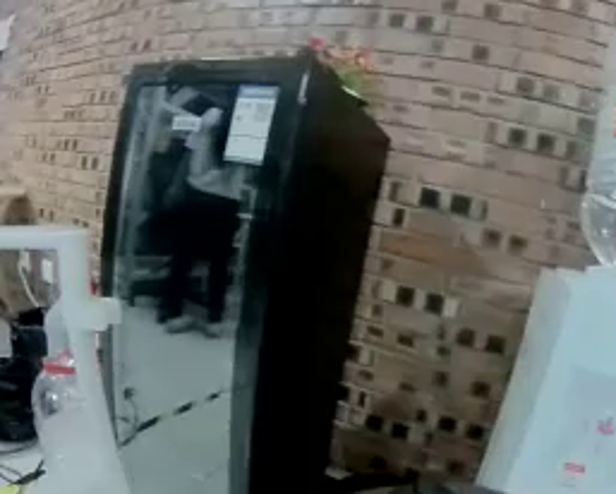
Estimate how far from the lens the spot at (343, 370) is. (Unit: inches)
about 38.4 in
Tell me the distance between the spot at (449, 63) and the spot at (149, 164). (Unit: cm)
about 71.9 cm
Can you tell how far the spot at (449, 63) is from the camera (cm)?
about 83.8 cm
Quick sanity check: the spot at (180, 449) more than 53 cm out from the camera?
yes
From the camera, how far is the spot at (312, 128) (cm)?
about 55.1 cm
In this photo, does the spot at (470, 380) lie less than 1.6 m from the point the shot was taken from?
yes
